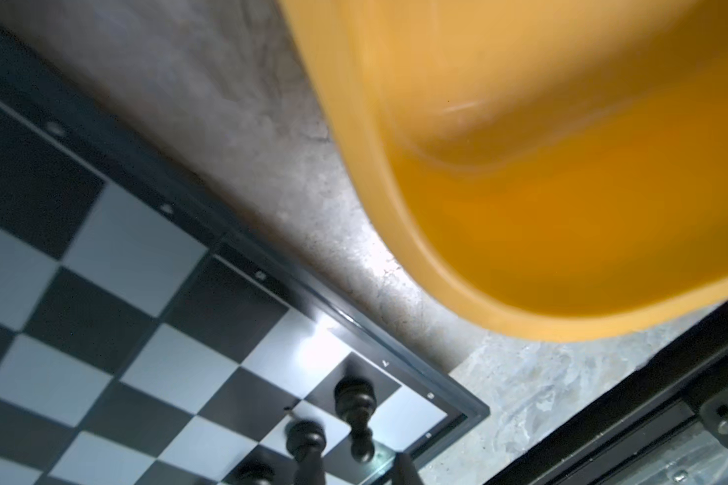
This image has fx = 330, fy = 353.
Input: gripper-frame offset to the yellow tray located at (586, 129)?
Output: Right 7.9 cm, then up 7.9 cm, then forward 5.8 cm.
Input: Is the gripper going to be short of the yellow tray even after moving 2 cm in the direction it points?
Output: Yes.
